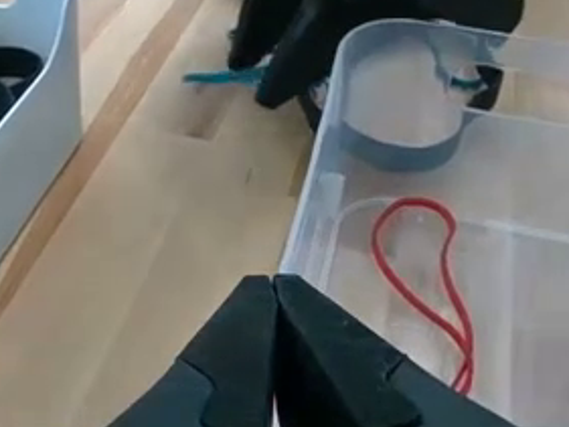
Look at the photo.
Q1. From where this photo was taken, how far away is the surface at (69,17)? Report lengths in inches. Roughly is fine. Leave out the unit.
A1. 10

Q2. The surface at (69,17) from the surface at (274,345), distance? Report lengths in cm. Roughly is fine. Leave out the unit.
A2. 21

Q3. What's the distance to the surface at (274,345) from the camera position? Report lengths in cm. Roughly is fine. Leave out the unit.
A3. 8

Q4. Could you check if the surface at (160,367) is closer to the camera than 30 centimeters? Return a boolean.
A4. True

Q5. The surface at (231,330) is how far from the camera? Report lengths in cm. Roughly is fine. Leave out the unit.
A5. 8

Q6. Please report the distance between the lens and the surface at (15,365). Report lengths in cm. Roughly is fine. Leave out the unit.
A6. 22

